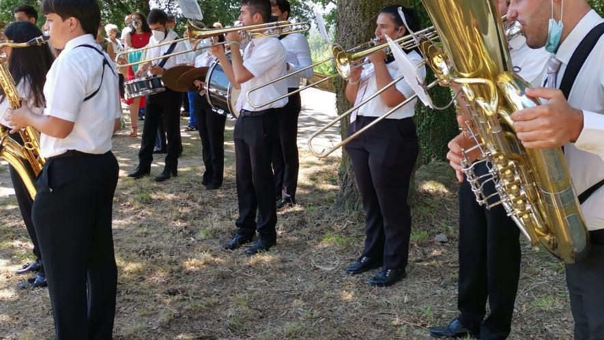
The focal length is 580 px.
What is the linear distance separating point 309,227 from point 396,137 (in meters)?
1.71

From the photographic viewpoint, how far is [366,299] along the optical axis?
3947mm

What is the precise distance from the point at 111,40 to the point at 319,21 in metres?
5.91

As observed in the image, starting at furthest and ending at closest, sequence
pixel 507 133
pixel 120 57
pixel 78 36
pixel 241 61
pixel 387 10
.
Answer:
pixel 120 57 → pixel 241 61 → pixel 387 10 → pixel 78 36 → pixel 507 133

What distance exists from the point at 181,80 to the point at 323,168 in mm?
2147

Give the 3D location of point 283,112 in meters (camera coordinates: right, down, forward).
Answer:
(-0.18, -0.57, 5.79)

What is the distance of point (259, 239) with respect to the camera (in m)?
4.95

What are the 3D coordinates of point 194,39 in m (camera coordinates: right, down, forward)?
(-0.88, -1.07, 4.79)

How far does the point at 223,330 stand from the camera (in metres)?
3.62

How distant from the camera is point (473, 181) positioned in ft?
6.92

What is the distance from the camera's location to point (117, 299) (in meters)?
4.10

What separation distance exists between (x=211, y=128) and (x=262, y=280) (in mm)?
2650

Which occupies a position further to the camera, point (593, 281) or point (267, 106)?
point (267, 106)

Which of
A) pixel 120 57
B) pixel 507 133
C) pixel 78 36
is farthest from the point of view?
pixel 120 57

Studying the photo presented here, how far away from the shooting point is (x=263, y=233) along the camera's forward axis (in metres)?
4.87

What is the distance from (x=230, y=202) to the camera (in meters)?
6.22

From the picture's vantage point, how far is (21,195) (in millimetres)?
3938

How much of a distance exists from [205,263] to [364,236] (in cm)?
140

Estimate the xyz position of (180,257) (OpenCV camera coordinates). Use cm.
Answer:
(-98, 71, 481)

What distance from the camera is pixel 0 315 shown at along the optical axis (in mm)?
3913

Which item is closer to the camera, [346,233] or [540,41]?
[540,41]

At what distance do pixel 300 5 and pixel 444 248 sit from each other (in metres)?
17.2
